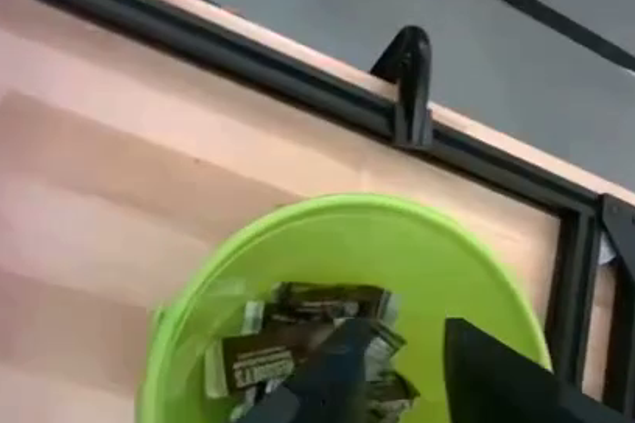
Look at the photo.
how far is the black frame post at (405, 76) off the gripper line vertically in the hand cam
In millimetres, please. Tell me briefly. Nudge it 52 millimeters up.
